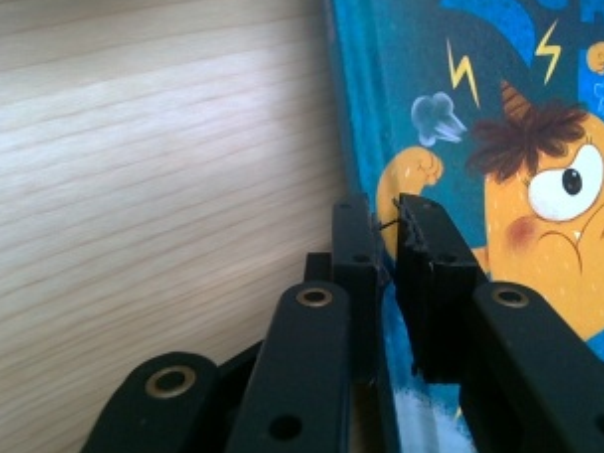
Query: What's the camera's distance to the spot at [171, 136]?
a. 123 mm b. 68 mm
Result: a.
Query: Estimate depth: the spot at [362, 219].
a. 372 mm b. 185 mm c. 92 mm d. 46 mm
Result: c.
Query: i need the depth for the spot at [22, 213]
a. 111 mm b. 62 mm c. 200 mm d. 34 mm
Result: a.
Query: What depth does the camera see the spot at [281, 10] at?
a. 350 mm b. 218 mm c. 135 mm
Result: c.
